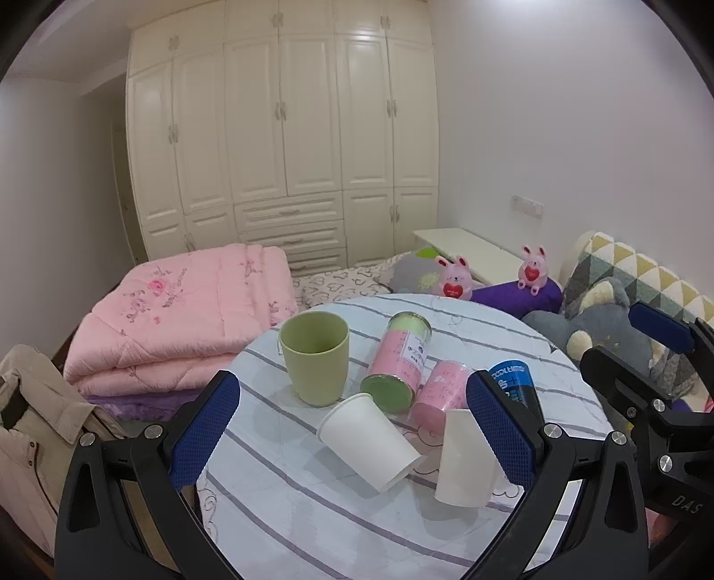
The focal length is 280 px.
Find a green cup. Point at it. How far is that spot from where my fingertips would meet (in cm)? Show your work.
Where the fingertips would meet: pixel (351, 365), depth ~ 13.1 cm
Green cup: pixel (315, 357), depth ~ 27.0 cm
Ahead = object depth - fingertip depth = 27.0 - 13.1 = 13.9 cm
Right of the fingertips ~ -3.6 cm
Down from the fingertips ~ 2.9 cm
Distance = sqrt(ahead**2 + right**2 + down**2) = sqrt(13.9**2 + (-3.6)**2 + 2.9**2) = 14.6 cm
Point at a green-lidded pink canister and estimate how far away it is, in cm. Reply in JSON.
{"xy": [399, 362], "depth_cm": 30.3}
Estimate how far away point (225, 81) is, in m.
1.309
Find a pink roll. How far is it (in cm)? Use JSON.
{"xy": [440, 394], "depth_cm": 26.7}
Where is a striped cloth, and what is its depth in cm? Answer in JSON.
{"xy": [312, 526], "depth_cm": 18.4}
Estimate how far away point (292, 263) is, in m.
2.065
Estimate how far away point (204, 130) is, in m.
1.445
